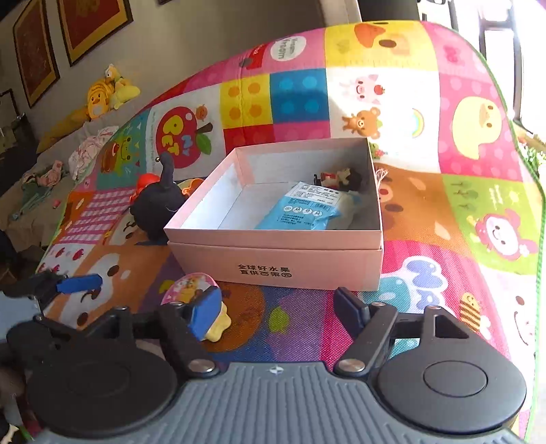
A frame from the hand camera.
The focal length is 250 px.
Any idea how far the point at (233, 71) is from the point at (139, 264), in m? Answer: Around 0.39 m.
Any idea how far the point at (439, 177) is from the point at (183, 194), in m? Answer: Around 0.41 m.
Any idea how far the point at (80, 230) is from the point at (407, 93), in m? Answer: Around 0.70 m.
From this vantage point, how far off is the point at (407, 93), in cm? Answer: Looks like 34 cm.
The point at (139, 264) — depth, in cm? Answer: It's about 31 cm away.
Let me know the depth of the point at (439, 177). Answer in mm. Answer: Around 367 mm.
